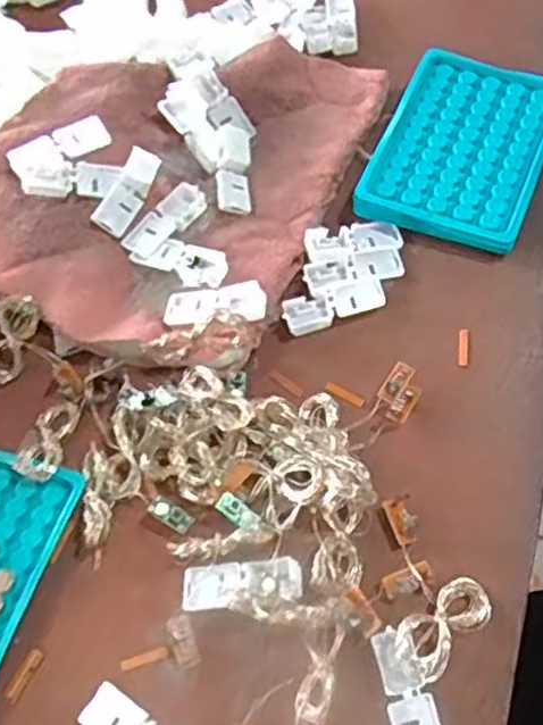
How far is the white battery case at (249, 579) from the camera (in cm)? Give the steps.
Opposite edges: (182, 590), (302, 577)
True size ≈ 5.6 cm
Apparent size = √((302 - 182)² + (590 - 577)²) = 121 px
Focal length ≈ 760 px
Distance = focal length · true size / apparent size = 760 · 5.6 / 121 = 35.2 cm
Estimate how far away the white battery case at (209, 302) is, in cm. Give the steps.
Opposite edges: (166, 305), (267, 300)
True size ≈ 5.5 cm
Apparent size = √((267 - 166)² + (305 - 300)²) = 101 px
Distance = focal length · true size / apparent size = 760 · 5.5 / 101 = 41.4 cm
